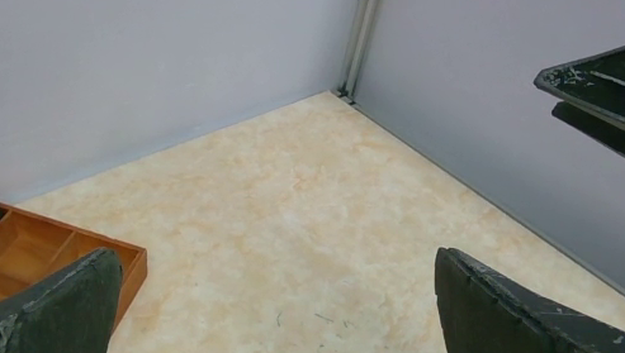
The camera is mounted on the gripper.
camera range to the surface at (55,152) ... 0.718 m
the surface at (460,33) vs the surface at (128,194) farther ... The surface at (460,33)
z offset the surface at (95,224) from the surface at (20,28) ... 0.098 m
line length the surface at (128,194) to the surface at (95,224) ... 0.072 m
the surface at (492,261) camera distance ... 0.783 m
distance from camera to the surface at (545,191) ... 0.896 m
